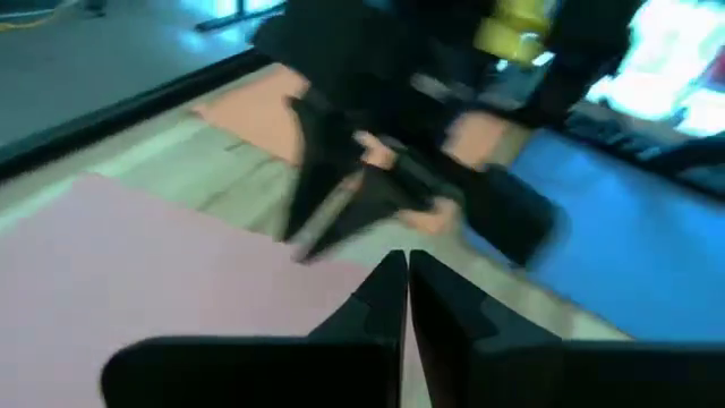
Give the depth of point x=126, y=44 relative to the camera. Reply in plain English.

Point x=126, y=44 appears at a camera distance of 91.6 inches.

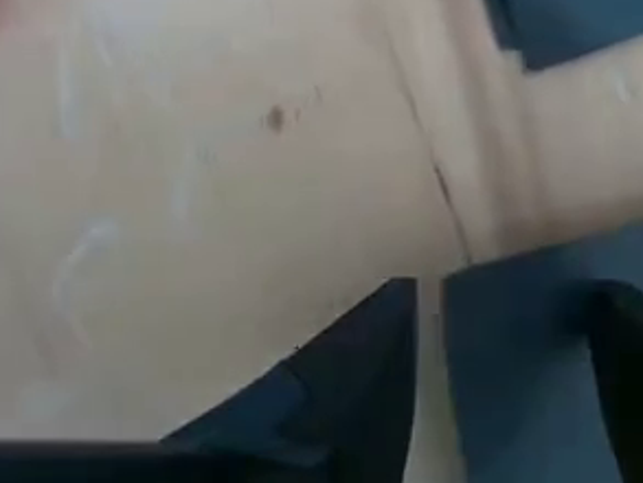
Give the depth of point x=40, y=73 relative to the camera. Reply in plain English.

Point x=40, y=73 appears at a camera distance of 4.0 inches.

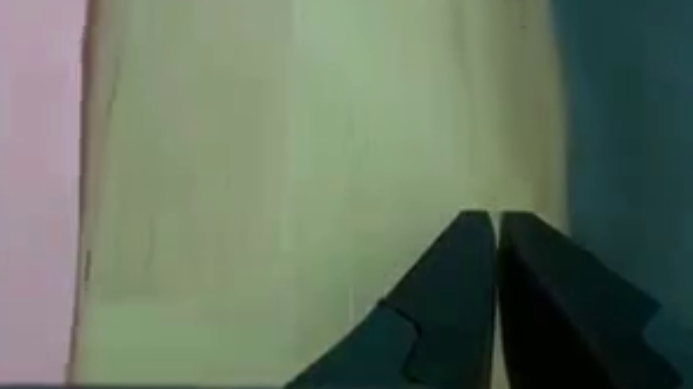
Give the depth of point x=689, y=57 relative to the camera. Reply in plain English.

Point x=689, y=57 appears at a camera distance of 4.6 inches.

